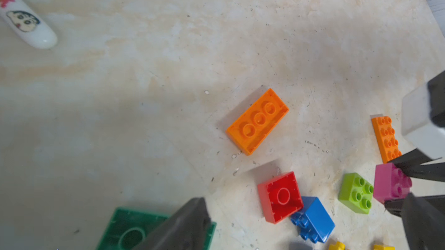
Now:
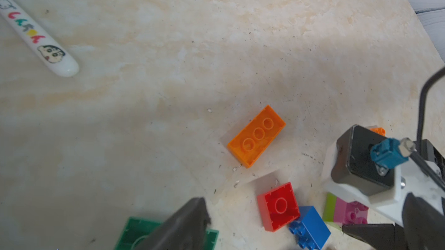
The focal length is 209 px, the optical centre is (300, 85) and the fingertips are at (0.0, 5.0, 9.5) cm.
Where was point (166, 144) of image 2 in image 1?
[159, 128]
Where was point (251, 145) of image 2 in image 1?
[252, 131]
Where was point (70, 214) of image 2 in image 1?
[50, 203]
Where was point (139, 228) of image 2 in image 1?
[128, 220]
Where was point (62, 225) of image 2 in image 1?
[42, 215]
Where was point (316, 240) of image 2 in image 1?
[319, 232]
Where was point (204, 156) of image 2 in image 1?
[201, 142]
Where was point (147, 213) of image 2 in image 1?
[137, 203]
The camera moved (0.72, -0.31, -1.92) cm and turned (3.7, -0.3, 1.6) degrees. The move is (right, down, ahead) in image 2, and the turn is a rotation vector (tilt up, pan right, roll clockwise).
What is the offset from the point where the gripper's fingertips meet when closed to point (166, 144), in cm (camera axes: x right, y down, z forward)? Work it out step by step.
In image 1: (159, 128)
Lens distortion: small
With the camera's turn undone = (159, 128) rotated by (-3.7, 0.3, -1.6) degrees = (160, 146)
Parallax in x = 160 - 166 = -6 px, too small to triangulate
Depth: about 19.1 cm
Right of the camera: about -12.3 cm
Down from the camera: about 5.1 cm
From the fingertips = (right, down, depth) - fingertips = (-12.3, 5.1, 19.1) - (0.0, 5.0, 9.5) = (-12.3, 0.1, 9.6) cm
Between the fingers? no
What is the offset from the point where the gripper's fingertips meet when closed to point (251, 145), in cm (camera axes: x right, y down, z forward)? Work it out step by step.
In image 1: (252, 131)
Lens distortion: small
With the camera's turn undone = (252, 131) rotated by (-3.7, 0.3, -1.6) degrees = (254, 147)
Parallax in x = 254 - 251 = 3 px, too small to triangulate
Depth: about 21.9 cm
Right of the camera: about -5.1 cm
Down from the camera: about 5.9 cm
From the fingertips = (right, down, depth) - fingertips = (-5.1, 5.9, 21.9) - (0.0, 5.0, 9.5) = (-5.1, 0.9, 12.4) cm
Between the fingers? no
